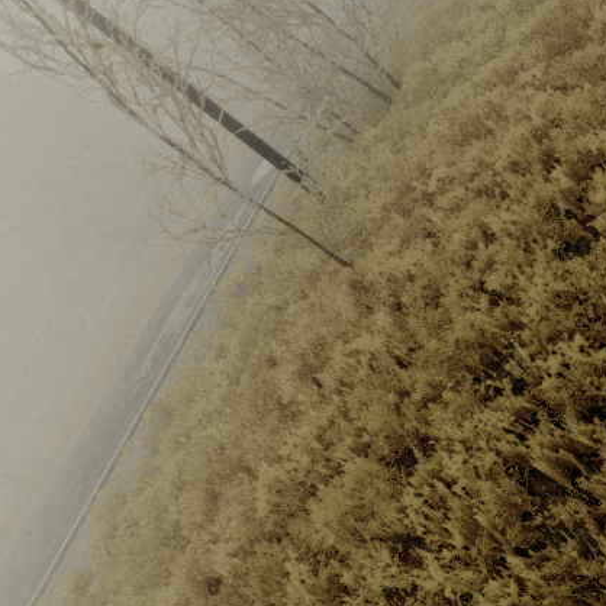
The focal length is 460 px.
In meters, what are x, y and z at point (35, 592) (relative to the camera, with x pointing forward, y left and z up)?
(12.05, 6.99, -7.44)

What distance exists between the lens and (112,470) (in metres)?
12.9

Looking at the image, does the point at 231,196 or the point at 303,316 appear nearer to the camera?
the point at 303,316

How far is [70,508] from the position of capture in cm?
1354

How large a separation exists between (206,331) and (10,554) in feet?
39.1

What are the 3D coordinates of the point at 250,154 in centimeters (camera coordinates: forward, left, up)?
(2321, 282, 774)

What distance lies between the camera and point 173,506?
8.28m

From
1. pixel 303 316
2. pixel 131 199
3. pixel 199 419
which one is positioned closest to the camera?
pixel 303 316

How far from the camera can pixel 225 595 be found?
19.2 feet

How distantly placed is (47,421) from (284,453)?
27.3 meters

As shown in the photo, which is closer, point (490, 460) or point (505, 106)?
point (490, 460)

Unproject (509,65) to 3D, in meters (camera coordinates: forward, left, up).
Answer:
(7.33, -3.18, 3.73)

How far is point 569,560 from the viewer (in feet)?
11.8

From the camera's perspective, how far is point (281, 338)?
8626mm

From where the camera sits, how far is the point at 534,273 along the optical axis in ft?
15.5

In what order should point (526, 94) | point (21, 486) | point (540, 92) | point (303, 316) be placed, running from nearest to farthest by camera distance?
point (540, 92)
point (526, 94)
point (303, 316)
point (21, 486)

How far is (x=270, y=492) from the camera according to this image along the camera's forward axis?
6.74m

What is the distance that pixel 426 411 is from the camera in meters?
5.02

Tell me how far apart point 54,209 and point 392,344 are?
28.0 meters

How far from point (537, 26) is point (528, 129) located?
267 cm

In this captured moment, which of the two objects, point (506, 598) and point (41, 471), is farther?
point (41, 471)
